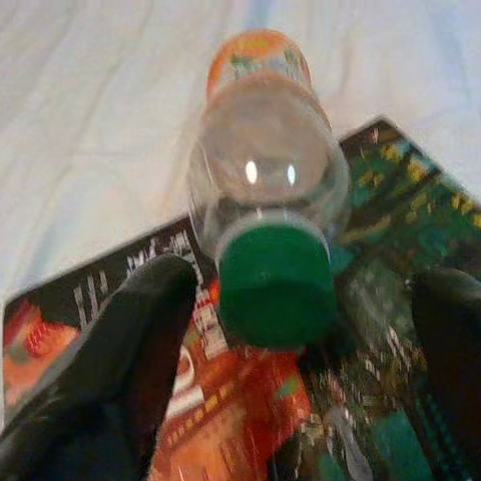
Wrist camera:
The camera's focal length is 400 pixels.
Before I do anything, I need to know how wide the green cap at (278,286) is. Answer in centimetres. About 2.8 centimetres
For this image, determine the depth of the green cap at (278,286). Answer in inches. About 3.7 inches
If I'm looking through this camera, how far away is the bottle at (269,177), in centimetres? About 11.3 centimetres
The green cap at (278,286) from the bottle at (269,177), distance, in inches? About 1.3 inches
